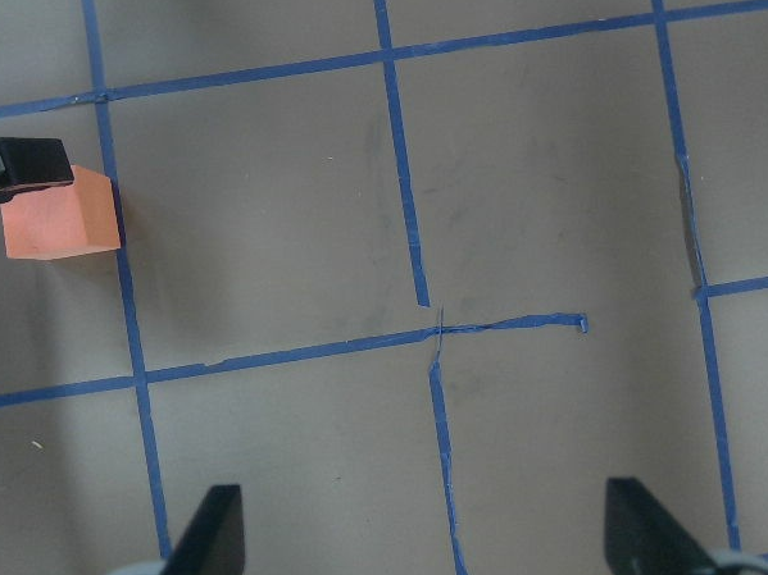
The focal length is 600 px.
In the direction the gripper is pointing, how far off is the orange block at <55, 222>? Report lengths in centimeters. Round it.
28 centimeters
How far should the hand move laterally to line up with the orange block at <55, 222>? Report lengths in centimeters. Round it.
25 centimeters to the left
